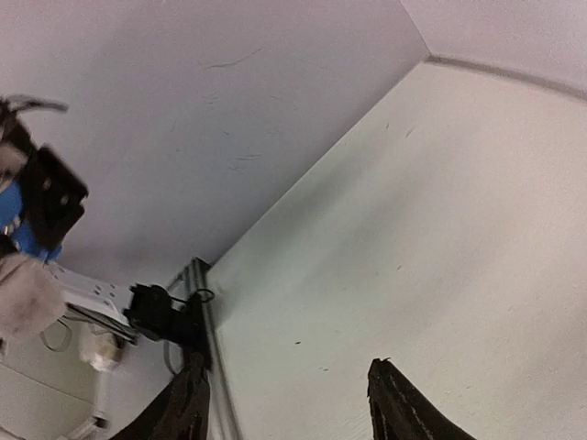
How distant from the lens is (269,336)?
478mm

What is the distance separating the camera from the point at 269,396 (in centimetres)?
40.7

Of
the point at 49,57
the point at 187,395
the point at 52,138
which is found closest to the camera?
the point at 187,395

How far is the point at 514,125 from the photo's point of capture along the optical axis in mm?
368

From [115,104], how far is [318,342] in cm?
54.2

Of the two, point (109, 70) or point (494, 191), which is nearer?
point (494, 191)

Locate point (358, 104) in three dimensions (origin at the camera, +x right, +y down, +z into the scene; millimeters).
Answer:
(157, -255, 654)

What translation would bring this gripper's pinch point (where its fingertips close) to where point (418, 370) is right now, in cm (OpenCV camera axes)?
(14.1, 11.2, 20.3)

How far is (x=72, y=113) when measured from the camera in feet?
1.597

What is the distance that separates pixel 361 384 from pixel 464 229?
0.227 meters

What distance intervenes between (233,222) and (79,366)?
0.858m

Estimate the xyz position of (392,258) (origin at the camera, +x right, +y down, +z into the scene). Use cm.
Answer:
(14.2, 5.0, 41.0)

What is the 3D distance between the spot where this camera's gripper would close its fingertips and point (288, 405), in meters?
0.347

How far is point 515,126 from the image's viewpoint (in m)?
0.365

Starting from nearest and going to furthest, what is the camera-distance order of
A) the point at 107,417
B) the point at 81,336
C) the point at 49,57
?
the point at 49,57
the point at 107,417
the point at 81,336

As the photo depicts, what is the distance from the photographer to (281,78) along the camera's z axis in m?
0.581

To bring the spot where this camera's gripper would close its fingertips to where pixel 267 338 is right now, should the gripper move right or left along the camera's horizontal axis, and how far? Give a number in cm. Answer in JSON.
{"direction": "left", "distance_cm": 3.3}

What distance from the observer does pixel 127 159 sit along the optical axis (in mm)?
569

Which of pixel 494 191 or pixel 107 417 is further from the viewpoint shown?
pixel 107 417

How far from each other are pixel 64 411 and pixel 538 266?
1.808m

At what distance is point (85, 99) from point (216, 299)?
18.95 inches

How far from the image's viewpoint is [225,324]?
571 mm

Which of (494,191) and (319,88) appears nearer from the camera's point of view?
(494,191)

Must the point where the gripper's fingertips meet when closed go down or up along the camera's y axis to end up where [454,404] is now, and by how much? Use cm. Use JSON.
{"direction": "down", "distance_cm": 13.3}

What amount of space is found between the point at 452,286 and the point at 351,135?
0.406 metres

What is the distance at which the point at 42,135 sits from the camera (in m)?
0.482

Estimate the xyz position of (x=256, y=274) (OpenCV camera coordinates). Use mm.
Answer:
(-58, 102, 593)
